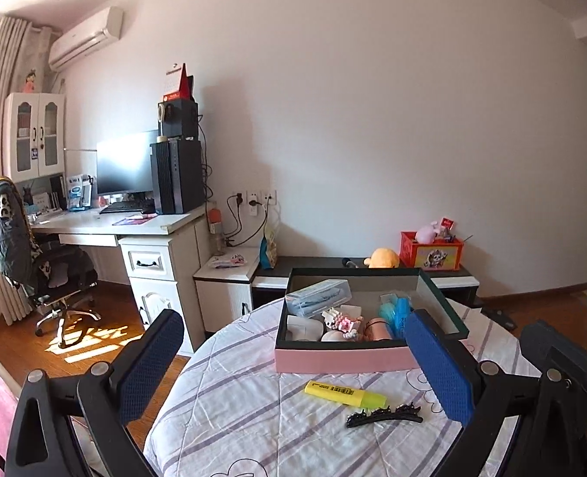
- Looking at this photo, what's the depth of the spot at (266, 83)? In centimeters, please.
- 132.3 centimeters
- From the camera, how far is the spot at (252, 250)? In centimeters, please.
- 151.2 centimeters
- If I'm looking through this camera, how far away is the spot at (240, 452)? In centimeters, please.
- 21.2 centimeters
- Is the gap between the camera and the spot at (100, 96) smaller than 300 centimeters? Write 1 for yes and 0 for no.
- 1
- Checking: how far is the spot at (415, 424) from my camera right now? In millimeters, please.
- 235 millimeters
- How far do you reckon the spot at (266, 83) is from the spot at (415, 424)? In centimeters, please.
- 157.0 centimeters
